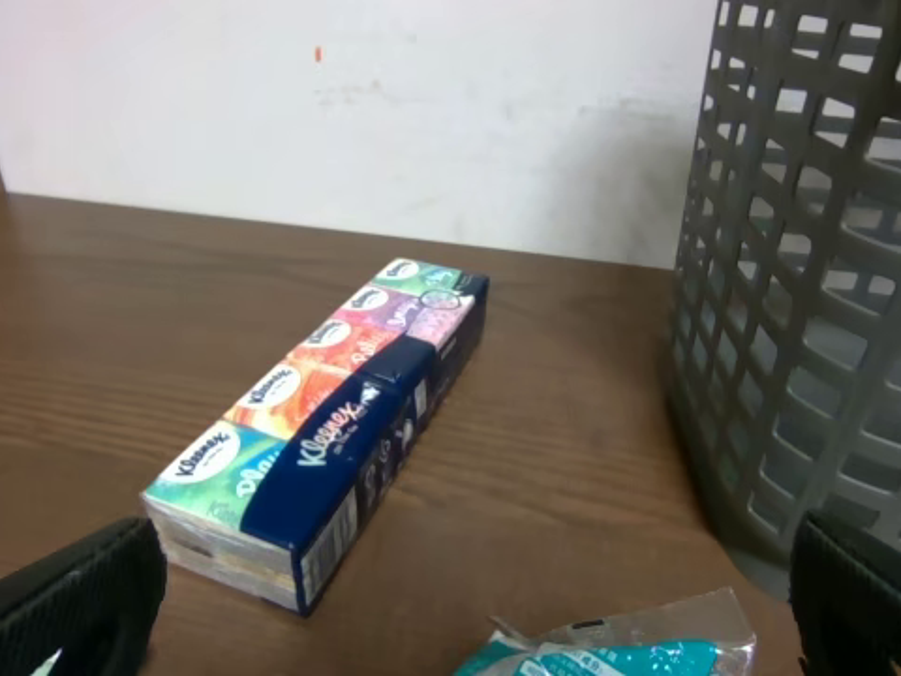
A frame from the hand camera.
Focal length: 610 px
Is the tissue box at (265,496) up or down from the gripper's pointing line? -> In gripper coordinates, pointing straight at the tissue box at (265,496) requires the gripper to move down.
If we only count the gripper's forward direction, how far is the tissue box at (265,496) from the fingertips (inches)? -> Ignoring sideways offset, the tissue box at (265,496) is ahead of the fingertips along the gripper's axis by 5.0 inches.
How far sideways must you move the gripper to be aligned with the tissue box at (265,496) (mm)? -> The side offset from the fingertips to the tissue box at (265,496) works out to 76 millimetres left.
